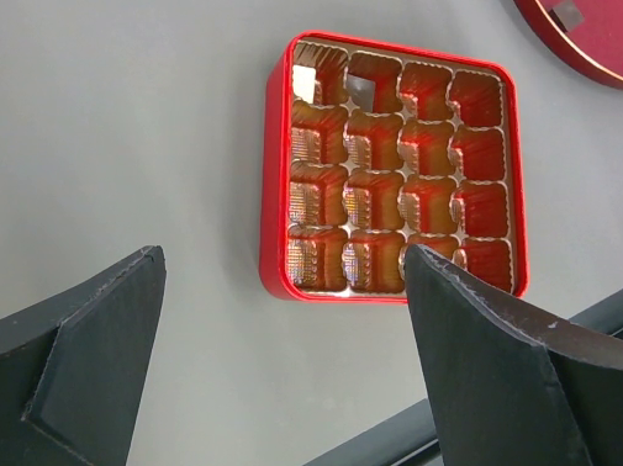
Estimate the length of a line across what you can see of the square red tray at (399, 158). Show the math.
Physical size ≈ 18.3 cm
Opposite edges: (392, 302), (397, 46)
Size in pixels = √((397 - 392)² + (302 - 46)²) = 256 px
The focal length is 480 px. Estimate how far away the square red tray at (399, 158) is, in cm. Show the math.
Distance from the camera = focal length · physical size / size in pixels = 480 · 18.3 / 256 = 34.3 cm
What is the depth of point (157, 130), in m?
0.346
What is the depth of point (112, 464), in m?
0.106
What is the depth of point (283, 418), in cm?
33.5
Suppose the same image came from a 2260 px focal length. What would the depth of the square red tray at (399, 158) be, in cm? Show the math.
Distance from the camera = focal length · physical size / size in pixels = 2260 · 18.3 / 256 = 161.6 cm
